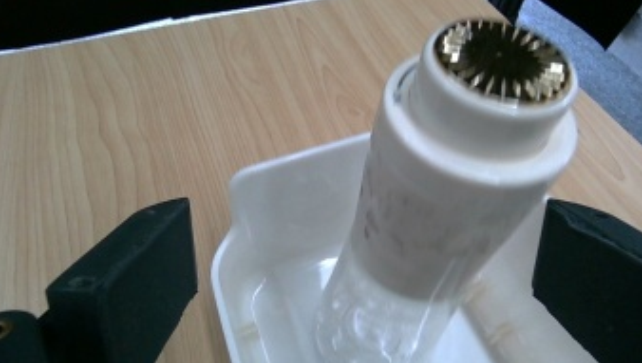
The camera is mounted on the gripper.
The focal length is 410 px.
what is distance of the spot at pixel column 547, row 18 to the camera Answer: The spot at pixel column 547, row 18 sits about 161.3 centimeters away.
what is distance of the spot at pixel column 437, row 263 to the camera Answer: The spot at pixel column 437, row 263 sits about 10.9 centimeters away.
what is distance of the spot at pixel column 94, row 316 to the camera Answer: The spot at pixel column 94, row 316 sits about 6.1 centimeters away.
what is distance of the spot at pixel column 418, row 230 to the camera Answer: The spot at pixel column 418, row 230 sits about 10.0 centimeters away.
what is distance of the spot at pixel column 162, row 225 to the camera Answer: The spot at pixel column 162, row 225 sits about 8.2 centimeters away.
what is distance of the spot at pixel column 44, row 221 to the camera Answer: The spot at pixel column 44, row 221 sits about 26.4 centimeters away.
